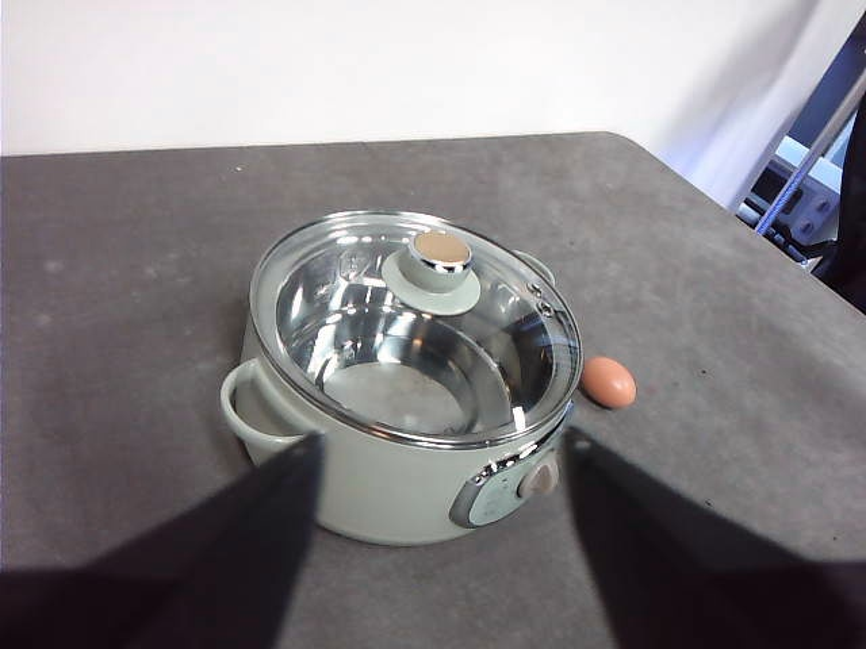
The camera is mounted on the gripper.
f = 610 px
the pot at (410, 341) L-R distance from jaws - Left 2.8 cm
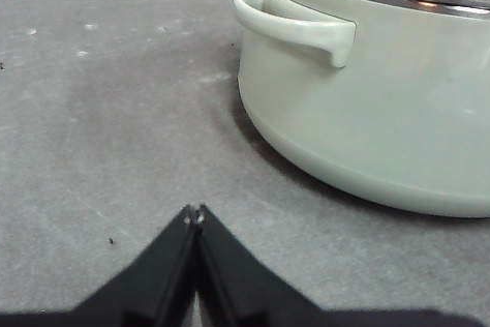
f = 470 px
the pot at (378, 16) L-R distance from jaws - Right 8.7 cm
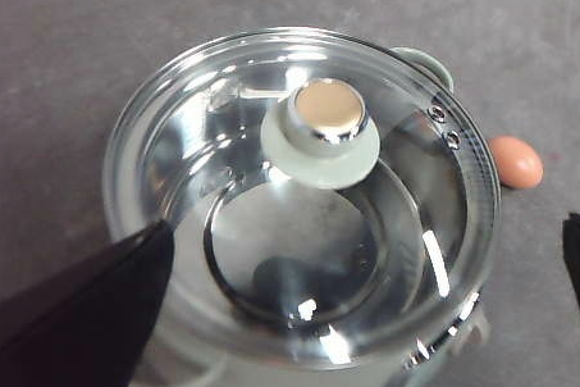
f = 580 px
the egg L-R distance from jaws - Right 13.9 cm
